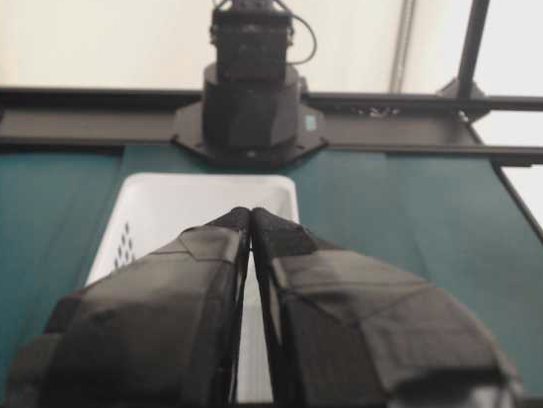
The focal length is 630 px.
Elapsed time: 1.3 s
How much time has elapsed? 1.3 s
Tell me whether the basket at (202, 198) is closer to the camera than pixel (72, 224). True or false? True
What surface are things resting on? A dark teal tabletop
distance from camera to pixel (30, 263)? Answer in mm. Tell me briefly. Somewhere near 534 mm.
I want to know how far pixel (100, 103) is from the camera. Answer in mm. Answer in a sentence. It's roughly 772 mm from the lens.
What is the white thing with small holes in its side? A plastic basket
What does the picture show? A robot gripper with dark, taped fingers reaches over a white plastic basket on a teal surface, with a black robot base behind it.
